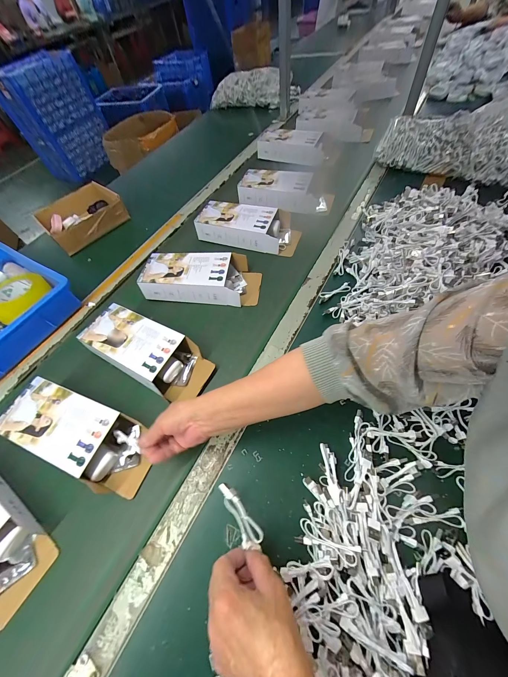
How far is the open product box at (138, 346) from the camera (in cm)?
47.4
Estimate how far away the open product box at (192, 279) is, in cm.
55.9
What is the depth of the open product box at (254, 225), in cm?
63.0
